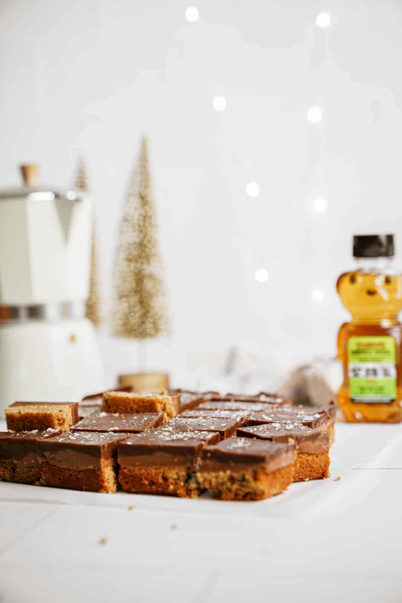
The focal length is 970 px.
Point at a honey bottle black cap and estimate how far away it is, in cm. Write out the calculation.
Position in the image: (373, 246)
Edges: (353, 245), (393, 246)
Apparent span = sqrt((393 - 353)**2 + (246 - 245)**2) = 40 px
Actual span ~ 3.3 cm
Distance = focal length * actual span / apparent span = 970 * 3.3 / 40 = 80.0 cm
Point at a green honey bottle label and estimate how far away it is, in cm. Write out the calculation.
Position in the image: (372, 369)
Edges: (370, 337), (373, 401)
Apparent span = sqrt((373 - 370)**2 + (401 - 337)**2) = 64 px
Actual span ~ 5.5 cm
Distance = focal length * actual span / apparent span = 970 * 5.5 / 64 = 83.4 cm
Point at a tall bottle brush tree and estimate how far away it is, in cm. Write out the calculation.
Position in the image: (139, 263)
Edges: (139, 339), (142, 140)
Apparent span = sqrt((142 - 139)**2 + (339 - 140)**2) = 199 px
Actual span ~ 19.9 cm
Distance = focal length * actual span / apparent span = 970 * 19.9 / 199 = 97.0 cm
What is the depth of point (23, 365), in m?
0.842
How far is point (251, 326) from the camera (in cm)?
109.3
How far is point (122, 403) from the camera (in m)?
0.753
